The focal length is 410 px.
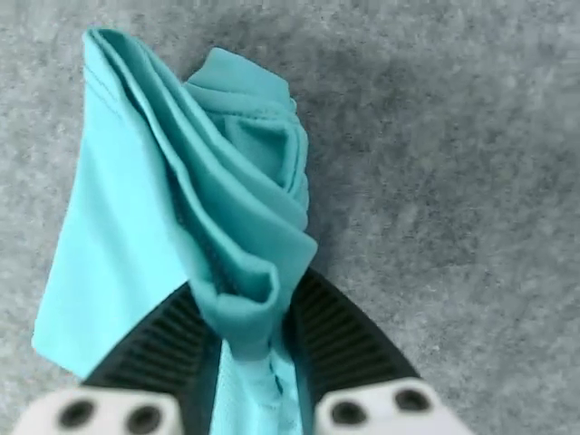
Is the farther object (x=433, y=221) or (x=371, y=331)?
(x=433, y=221)

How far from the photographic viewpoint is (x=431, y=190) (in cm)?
17.5

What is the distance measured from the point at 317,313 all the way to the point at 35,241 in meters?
0.182

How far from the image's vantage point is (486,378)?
0.584 ft

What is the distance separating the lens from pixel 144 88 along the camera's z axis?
0.123 meters

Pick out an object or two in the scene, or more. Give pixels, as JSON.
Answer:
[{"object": "teal shirt", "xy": [155, 208]}]

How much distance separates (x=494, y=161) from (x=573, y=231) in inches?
1.62

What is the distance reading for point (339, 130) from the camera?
0.597 feet

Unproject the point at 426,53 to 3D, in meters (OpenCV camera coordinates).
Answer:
(0.059, -0.066, 0.172)

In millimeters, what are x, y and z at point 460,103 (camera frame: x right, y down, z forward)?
(72, -45, 170)

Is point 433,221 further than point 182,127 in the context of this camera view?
Yes

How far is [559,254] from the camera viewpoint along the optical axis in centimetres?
16.6

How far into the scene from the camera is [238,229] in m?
0.121

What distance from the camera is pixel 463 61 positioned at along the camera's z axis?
0.555 ft

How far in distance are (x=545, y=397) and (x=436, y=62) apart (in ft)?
0.487

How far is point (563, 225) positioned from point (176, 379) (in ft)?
0.521

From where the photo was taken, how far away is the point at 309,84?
183 mm
